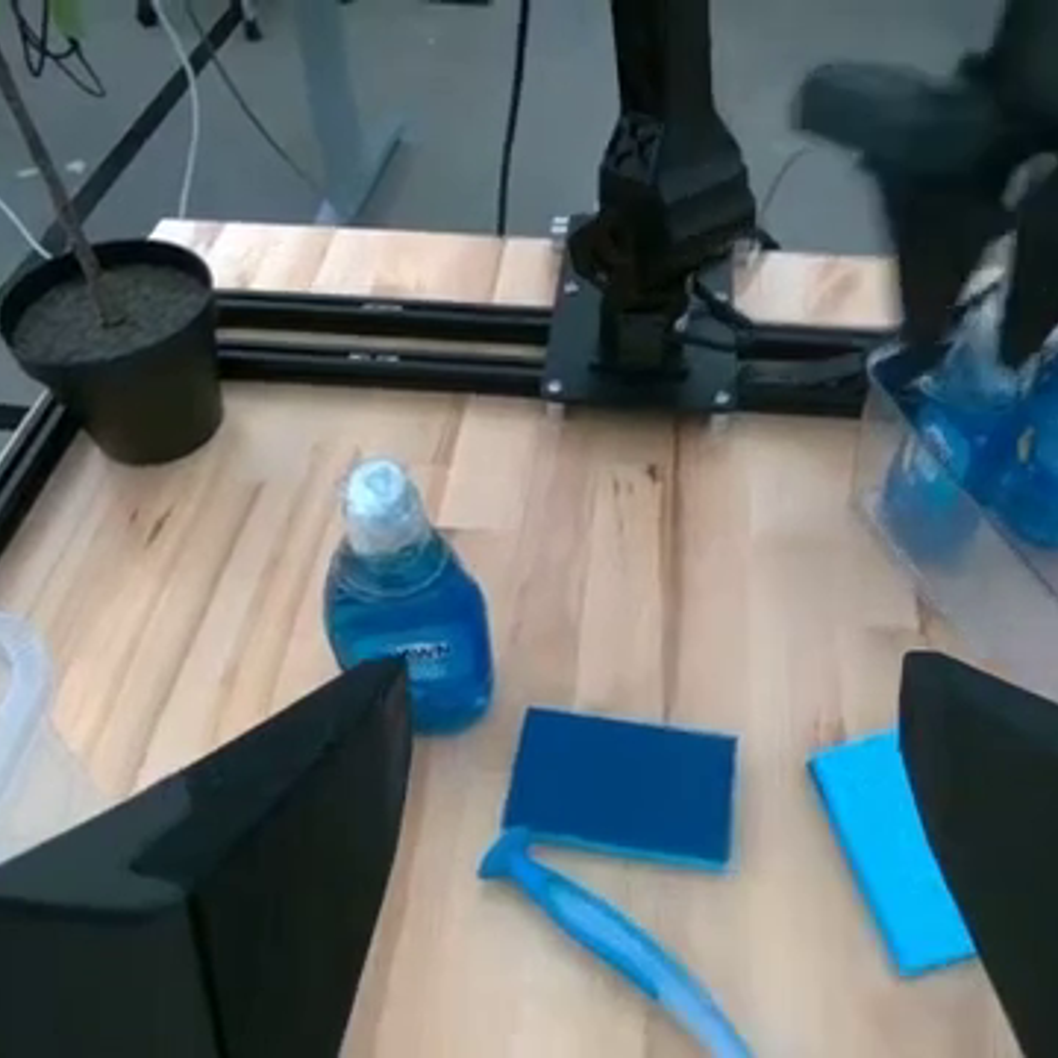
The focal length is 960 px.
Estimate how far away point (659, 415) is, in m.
0.629
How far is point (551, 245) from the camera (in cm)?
74.9
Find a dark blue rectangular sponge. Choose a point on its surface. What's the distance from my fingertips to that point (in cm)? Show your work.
Where the fingertips would meet: pixel (665, 704), depth ≈ 11.0 cm
Dark blue rectangular sponge: pixel (618, 780), depth ≈ 45.0 cm
Forward = object depth − fingertip depth = 45.0 − 11.0 = 34.0 cm
Right of the fingertips ≈ 0.9 cm
Down from the fingertips ≈ 9.6 cm
Total distance = √(forward² + right² + down²) = √(34.0² + 0.9² + 9.6²) = 35.3 cm
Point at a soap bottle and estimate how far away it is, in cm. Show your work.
Pixel: (953, 456)
Opposite edges: (922, 558), (992, 297)
Size in pixels = √((992 − 922)² + (558 − 297)²) = 270 px
True size ≈ 14.1 cm
Depth = focal length × true size / size in pixels = 960 × 14.1 / 270 = 50.1 cm
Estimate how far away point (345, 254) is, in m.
0.740
